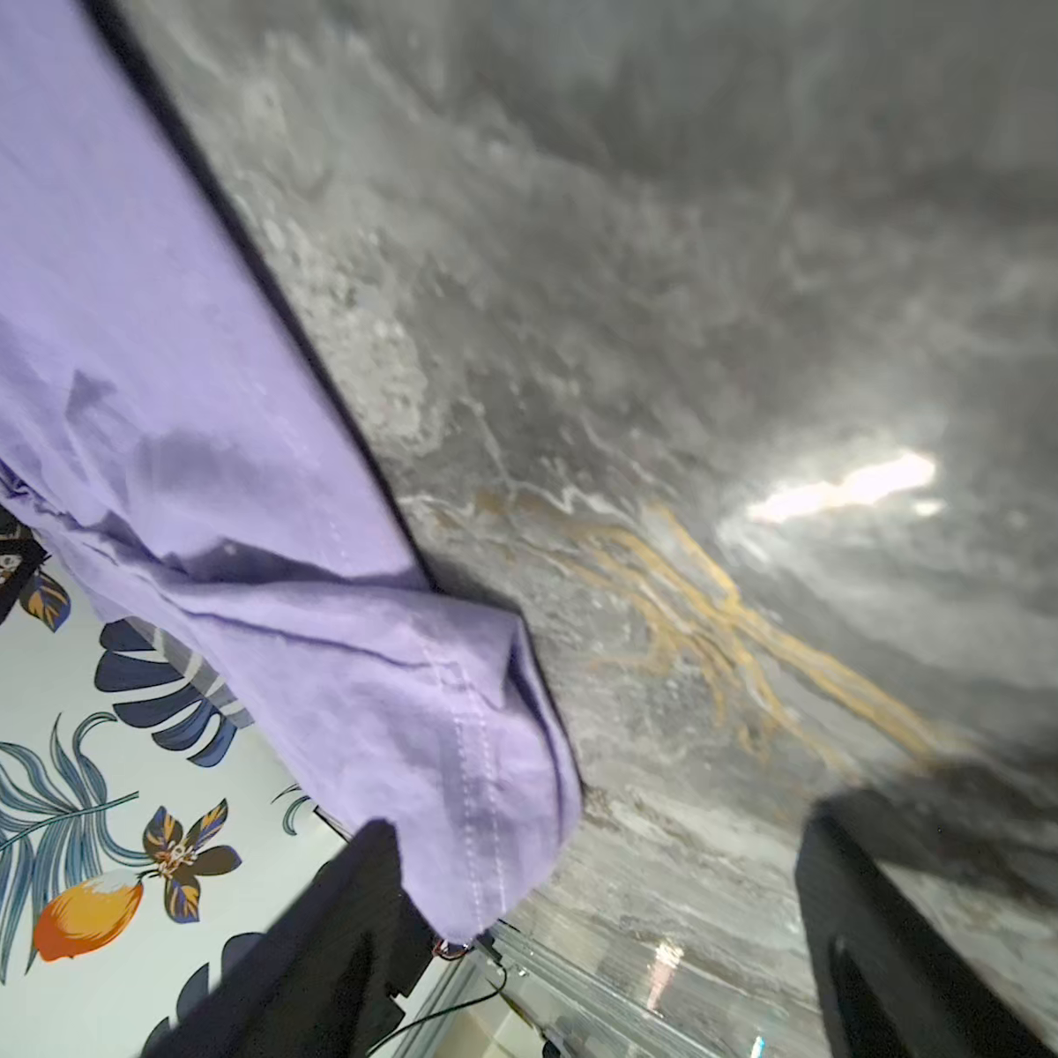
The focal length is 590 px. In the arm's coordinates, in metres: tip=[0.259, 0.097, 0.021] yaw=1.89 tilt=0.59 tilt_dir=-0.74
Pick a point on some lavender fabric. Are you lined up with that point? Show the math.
Lavender fabric: pixel (95, 299)
Spot straight below the gripper: (666, 749)
Gap right in the picture ≈ -0.122 m
Gap up in the picture ≈ 0.054 m
Picture right, in the arm's axes = (cos(yaw), sin(yaw)) = (cos(1.89), sin(1.89)) = (-0.314, 0.949)
Picture up, in the arm's axes = (-sin(yaw), cos(yaw)) = (-0.949, -0.314)
Move = gap right * picture right + gap up * picture up = -0.122 * (-0.314, 0.949) + 0.054 * (-0.949, -0.314) = (-0.013, -0.133) m
Goal = tip + move = (0.259, 0.097) + (-0.013, -0.133) = (0.246, -0.036) m
Distance to move = sqrt((-0.013)^2 + (-0.133)^2) = 0.134 m
Lined up (within 0.02 m)? 0.134 >= 0.02, so no
